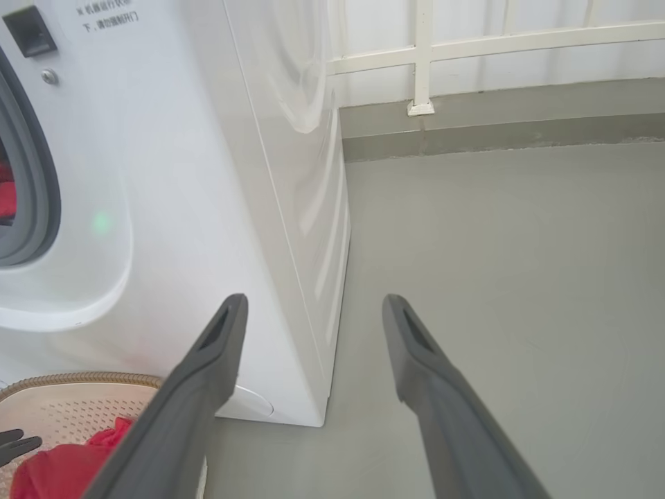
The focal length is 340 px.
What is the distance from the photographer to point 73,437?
43.1 cm

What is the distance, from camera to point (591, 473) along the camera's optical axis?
1.153 ft

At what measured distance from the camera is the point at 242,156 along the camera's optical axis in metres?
0.190

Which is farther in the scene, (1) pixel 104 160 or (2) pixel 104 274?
(2) pixel 104 274

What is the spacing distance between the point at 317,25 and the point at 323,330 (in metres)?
0.339

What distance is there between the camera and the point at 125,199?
19.9 cm

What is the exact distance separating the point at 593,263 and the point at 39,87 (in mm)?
700

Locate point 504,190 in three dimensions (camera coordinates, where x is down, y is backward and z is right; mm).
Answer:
(-120, -714, 348)

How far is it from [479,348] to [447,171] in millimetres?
452

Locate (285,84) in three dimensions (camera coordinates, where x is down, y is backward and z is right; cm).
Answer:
(-12.8, -26.0, -3.7)

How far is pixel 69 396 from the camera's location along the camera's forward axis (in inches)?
15.37

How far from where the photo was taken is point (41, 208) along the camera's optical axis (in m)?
0.233

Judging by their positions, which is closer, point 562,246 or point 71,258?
point 71,258

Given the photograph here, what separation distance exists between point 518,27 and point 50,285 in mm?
995

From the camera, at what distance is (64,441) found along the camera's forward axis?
1.393 ft

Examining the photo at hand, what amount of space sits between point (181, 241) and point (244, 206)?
5.7 centimetres

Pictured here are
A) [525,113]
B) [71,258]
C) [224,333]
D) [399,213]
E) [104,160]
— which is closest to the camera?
[224,333]

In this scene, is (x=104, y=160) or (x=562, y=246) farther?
(x=562, y=246)

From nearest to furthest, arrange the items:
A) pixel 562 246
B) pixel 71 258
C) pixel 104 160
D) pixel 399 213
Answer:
pixel 104 160 < pixel 71 258 < pixel 562 246 < pixel 399 213

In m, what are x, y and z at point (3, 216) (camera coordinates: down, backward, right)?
(-0.036, -0.326, -0.356)

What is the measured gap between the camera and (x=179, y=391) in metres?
0.065

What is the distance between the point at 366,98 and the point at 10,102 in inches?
31.54

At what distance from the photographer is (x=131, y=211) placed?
0.205 m
